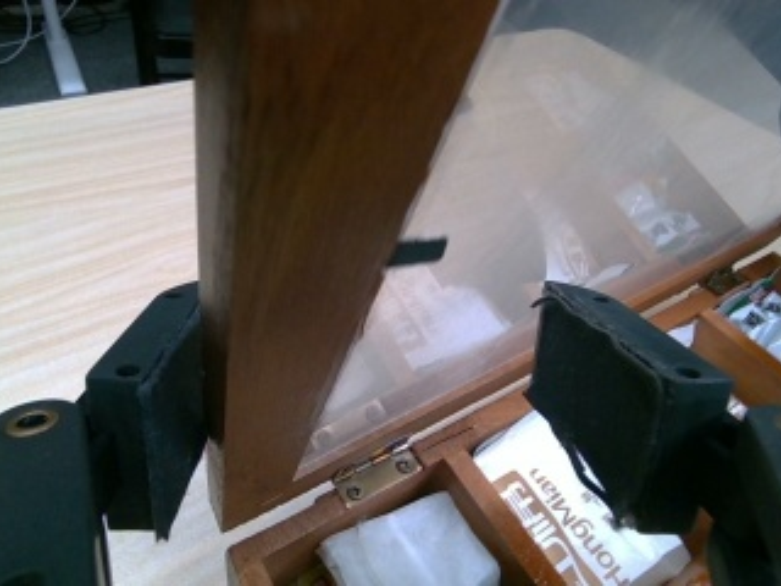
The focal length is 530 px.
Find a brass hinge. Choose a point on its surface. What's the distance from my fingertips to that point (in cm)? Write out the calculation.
Where the fingertips would meet: pixel (382, 328), depth: about 11.4 cm
Brass hinge: pixel (391, 465), depth: about 14.4 cm
Forward = object depth - fingertip depth = 14.4 - 11.4 = 3.0 cm
Right of the fingertips: about 0.5 cm
Down from the fingertips: about 3.9 cm
Straight-line distance = sqrt(forward^2 + right^2 + down^2) = sqrt(3.0^2 + 0.5^2 + 3.9^2) = 4.9 cm
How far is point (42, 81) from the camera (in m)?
1.49
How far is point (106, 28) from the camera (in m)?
1.76
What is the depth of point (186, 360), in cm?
7.9
